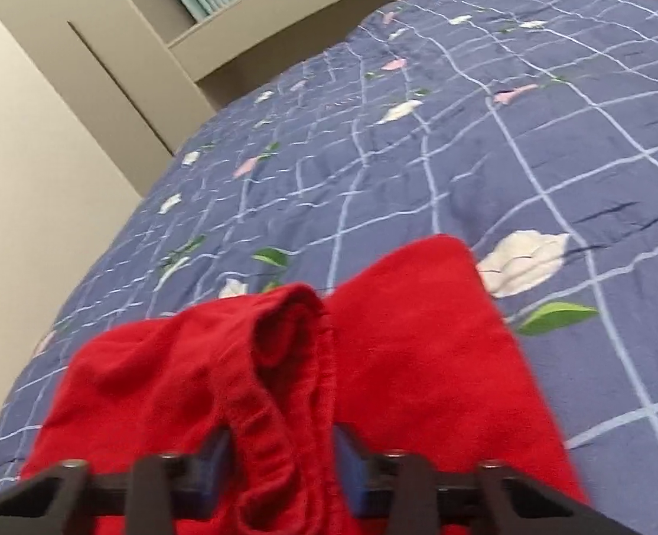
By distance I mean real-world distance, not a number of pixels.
Q1. What distance separates point column 543, row 280 from point column 5, row 94?
A1. 190 cm

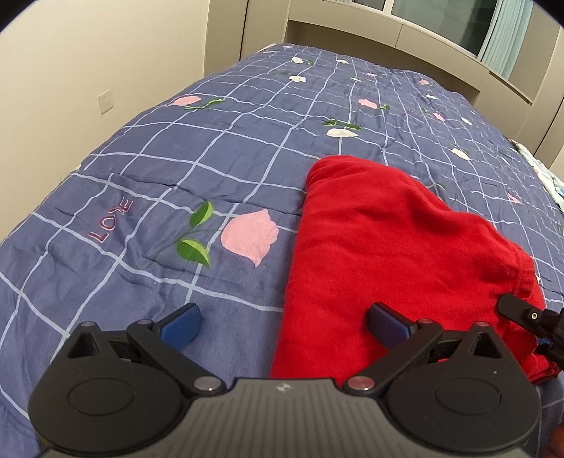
Q2. What distance separates point column 326, row 200 from point column 183, row 413?
A2. 16 cm

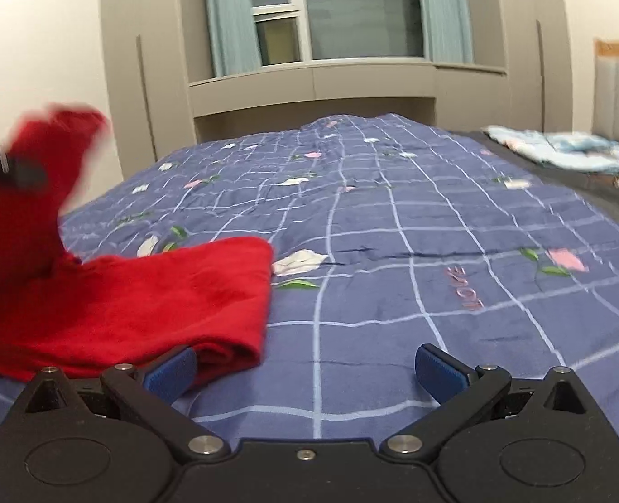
Q3. What distance separates point column 310, row 340 from point column 491, row 81?
A3. 197 cm

